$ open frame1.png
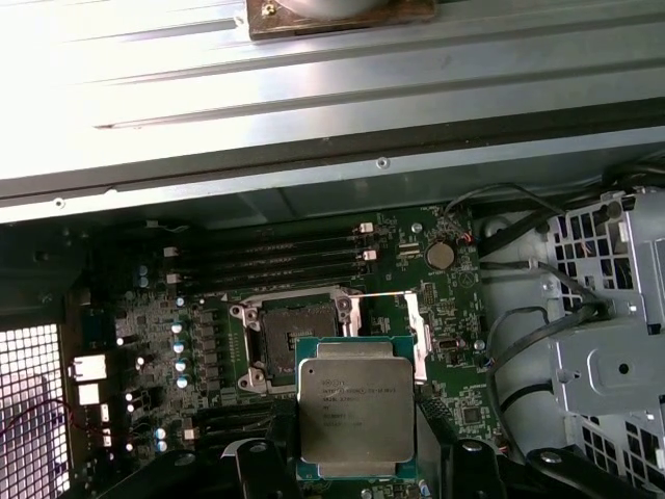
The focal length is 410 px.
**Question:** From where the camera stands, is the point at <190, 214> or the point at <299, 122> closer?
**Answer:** point at <190, 214>

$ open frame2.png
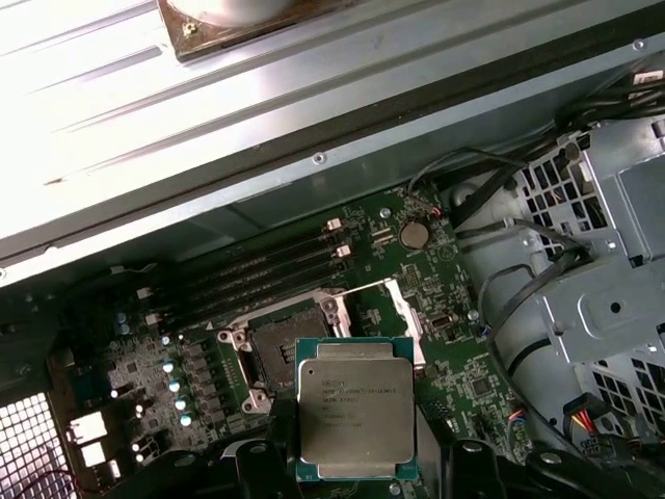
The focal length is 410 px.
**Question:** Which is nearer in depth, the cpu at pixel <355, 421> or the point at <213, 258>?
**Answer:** cpu at pixel <355, 421>

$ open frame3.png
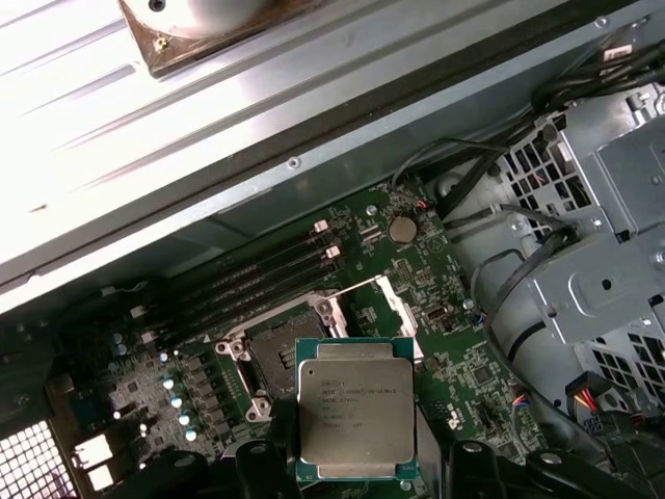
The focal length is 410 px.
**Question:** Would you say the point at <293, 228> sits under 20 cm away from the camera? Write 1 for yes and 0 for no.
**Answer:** 0

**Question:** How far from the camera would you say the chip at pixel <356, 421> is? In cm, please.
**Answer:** 15.0

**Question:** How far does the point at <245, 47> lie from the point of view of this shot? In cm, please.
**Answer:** 32.8

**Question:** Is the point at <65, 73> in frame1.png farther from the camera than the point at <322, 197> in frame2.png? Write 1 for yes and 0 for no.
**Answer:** 1

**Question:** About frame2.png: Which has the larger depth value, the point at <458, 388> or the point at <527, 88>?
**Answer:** point at <458, 388>

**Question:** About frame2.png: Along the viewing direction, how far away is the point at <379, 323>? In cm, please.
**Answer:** 30.8

